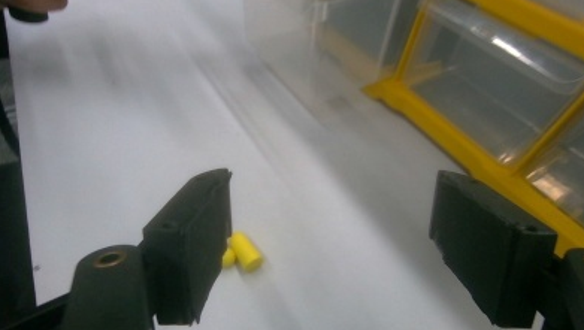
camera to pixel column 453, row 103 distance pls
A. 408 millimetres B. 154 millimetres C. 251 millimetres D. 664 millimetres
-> C. 251 millimetres
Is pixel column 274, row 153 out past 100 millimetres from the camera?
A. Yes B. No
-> A. Yes
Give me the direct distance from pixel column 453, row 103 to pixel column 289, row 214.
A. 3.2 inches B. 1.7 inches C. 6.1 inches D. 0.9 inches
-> C. 6.1 inches
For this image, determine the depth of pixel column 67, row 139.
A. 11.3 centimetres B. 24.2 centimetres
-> B. 24.2 centimetres
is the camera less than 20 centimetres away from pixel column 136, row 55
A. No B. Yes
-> A. No
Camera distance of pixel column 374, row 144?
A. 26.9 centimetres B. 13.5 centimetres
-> A. 26.9 centimetres
